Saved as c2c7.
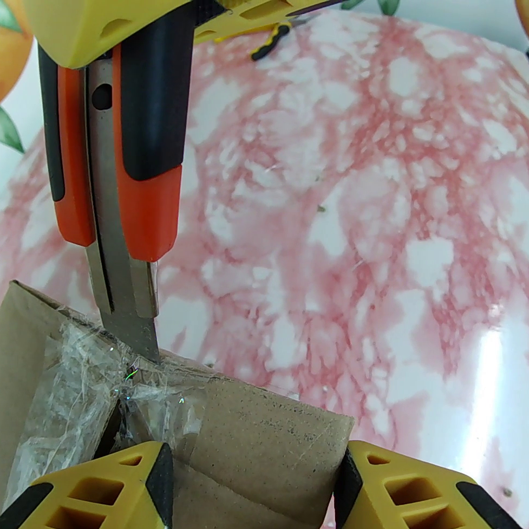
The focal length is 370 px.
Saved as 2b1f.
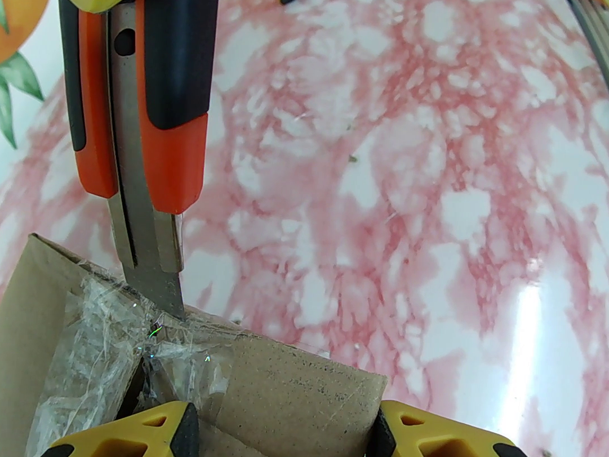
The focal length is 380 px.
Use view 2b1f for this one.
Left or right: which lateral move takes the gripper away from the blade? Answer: Right.
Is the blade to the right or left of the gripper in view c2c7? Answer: Left.
